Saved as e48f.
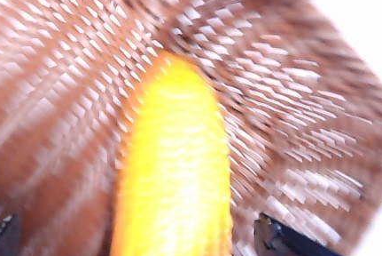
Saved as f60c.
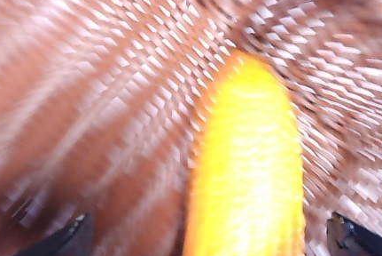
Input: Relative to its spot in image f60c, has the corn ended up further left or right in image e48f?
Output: left
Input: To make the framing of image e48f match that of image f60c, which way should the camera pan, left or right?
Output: left
